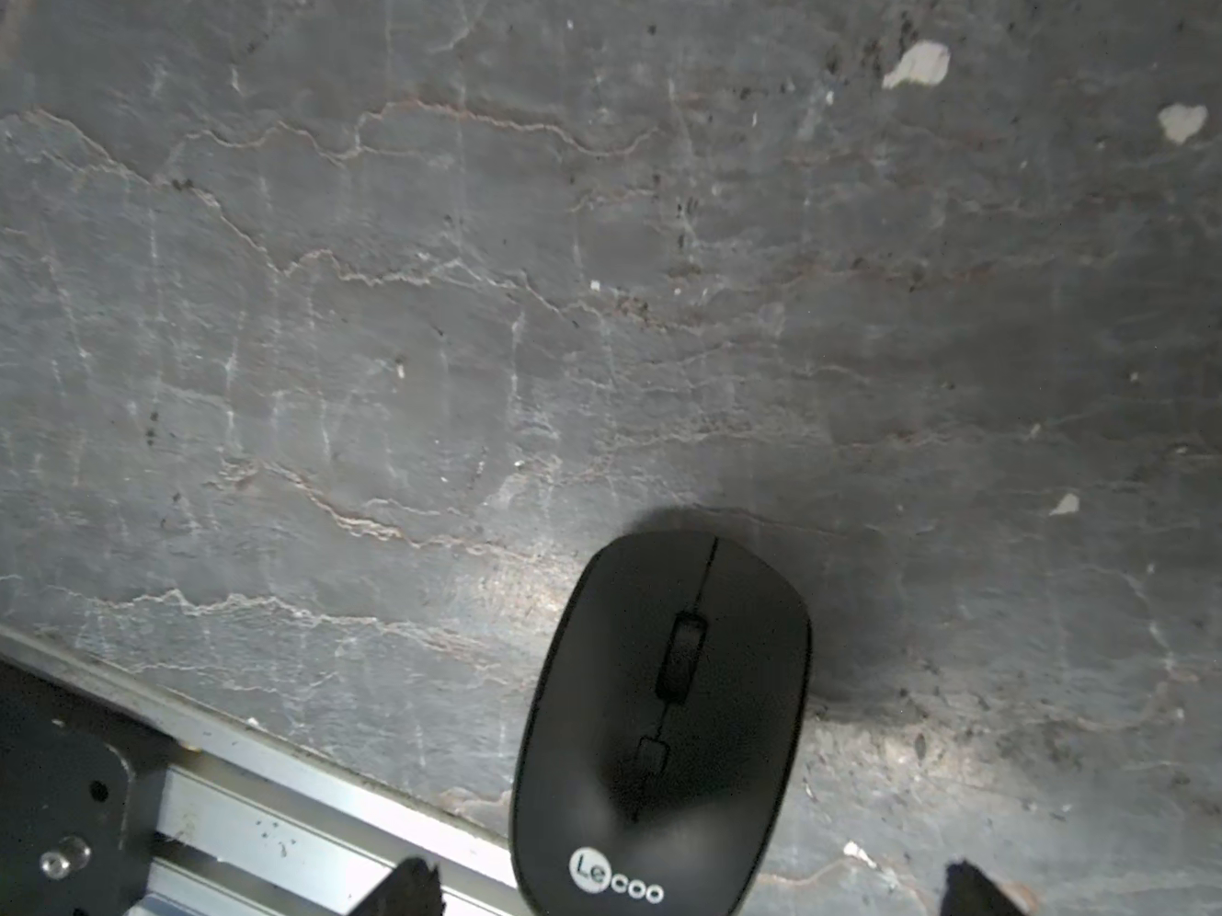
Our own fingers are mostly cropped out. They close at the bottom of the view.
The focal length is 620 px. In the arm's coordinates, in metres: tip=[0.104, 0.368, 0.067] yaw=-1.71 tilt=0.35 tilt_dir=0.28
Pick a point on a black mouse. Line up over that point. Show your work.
Black mouse: pixel (662, 745)
Spot straight below the gripper: (722, 779)
Offset right in the picture ≈ -0.012 m
Offset up in the picture ≈ 0.006 m
Picture right, in the arm's axes = (cos(yaw), sin(yaw)) = (cos(-1.71), sin(-1.71)) = (-0.139, -0.990)
Picture up, in the arm's axes = (-sin(yaw), cos(yaw)) = (0.990, -0.139)
Move = offset right · picture right + offset up · picture up = -0.012 · (-0.139, -0.990) + 0.006 · (0.990, -0.139) = (0.008, 0.011) m
New position = tip + move = (0.104, 0.368) + (0.008, 0.011) = (0.112, 0.379) m
Length of the move = √(0.008² + 0.011²) = 0.014 m
Lined up already (within 0.02 m)? 0.014 < 0.02, so yes
